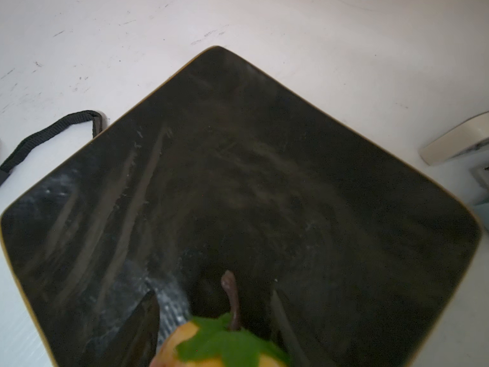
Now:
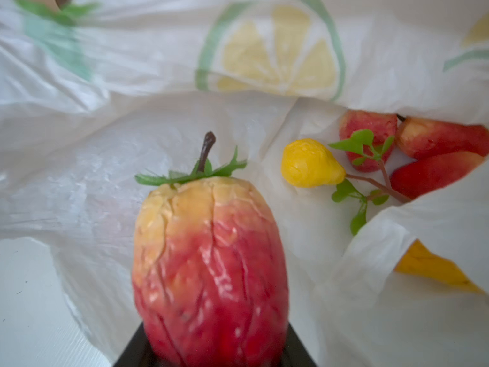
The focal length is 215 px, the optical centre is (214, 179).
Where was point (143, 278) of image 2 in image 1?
moved
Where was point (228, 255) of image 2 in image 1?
moved
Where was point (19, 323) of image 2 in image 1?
out of view
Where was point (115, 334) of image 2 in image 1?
out of view
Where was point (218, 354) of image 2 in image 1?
moved
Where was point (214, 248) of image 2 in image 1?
moved
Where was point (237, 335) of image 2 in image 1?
moved
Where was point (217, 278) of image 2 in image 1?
moved
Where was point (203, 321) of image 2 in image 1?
moved
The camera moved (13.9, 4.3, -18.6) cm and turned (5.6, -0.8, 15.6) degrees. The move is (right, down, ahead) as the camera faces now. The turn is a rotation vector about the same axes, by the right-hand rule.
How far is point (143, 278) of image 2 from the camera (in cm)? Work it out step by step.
Match in image 1: it moved, so can't triangulate
Estimated depth ~ 6.5 cm
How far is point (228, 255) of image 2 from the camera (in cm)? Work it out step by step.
Match in image 1: it moved, so can't triangulate
Estimated depth ~ 6.5 cm
